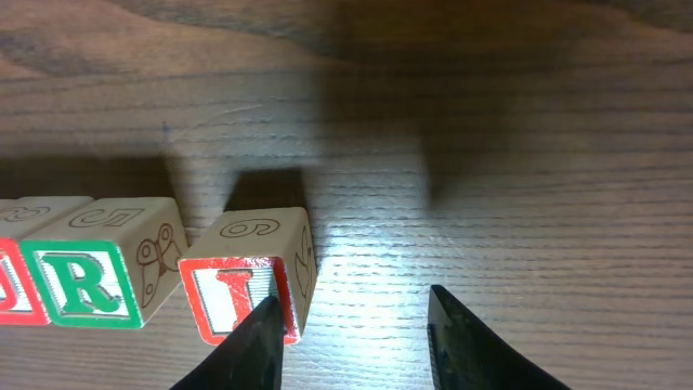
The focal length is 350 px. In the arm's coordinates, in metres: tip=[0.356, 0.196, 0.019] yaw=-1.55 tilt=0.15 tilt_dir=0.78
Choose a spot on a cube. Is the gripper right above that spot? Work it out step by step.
Cube: at (102, 256)
Where the gripper would land: (351, 266)
Error right in the picture ≈ -0.065 m
Error up in the picture ≈ 0.016 m
Picture right, in the arm's axes = (cos(yaw), sin(yaw)) = (cos(-1.55), sin(-1.55)) = (0.021, -1.000)
Picture up, in the arm's axes = (-sin(yaw), cos(yaw)) = (1.000, 0.021)
Move = error right × picture right + error up × picture up = -0.065 × (0.021, -1.000) + 0.016 × (1.000, 0.021) = (0.015, 0.065) m
Goal = tip + move = (0.356, 0.196) + (0.015, 0.065) = (0.371, 0.261) m
Distance to move = √(0.015² + 0.065²) = 0.067 m
Lined up (within 0.02 m)? 0.067 ≥ 0.02, so no
